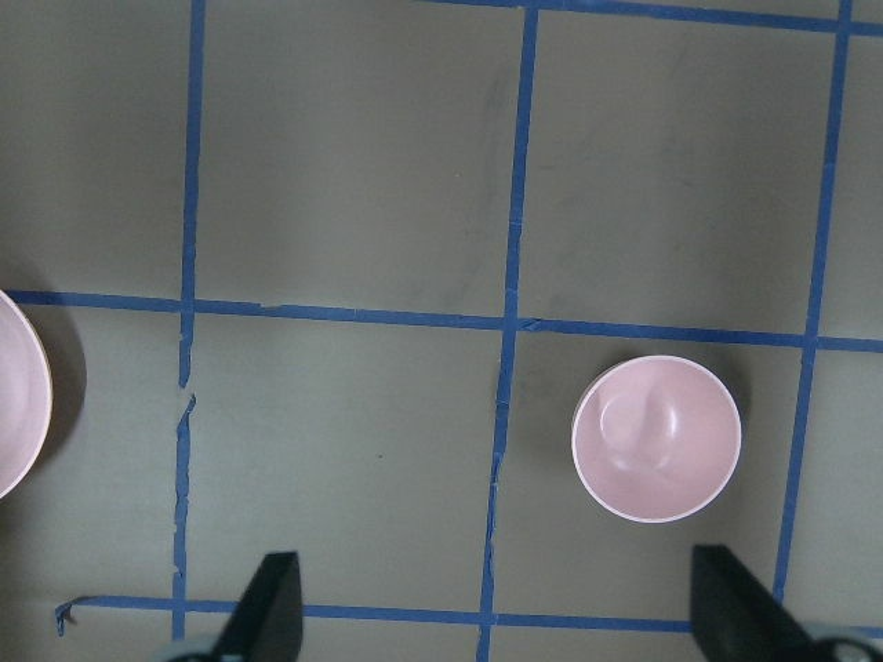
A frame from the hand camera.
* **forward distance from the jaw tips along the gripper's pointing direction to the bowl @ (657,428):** 338 mm
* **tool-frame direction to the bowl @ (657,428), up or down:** Down
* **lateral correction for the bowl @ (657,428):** Right
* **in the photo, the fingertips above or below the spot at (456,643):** Above
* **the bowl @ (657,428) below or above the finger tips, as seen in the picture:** Above
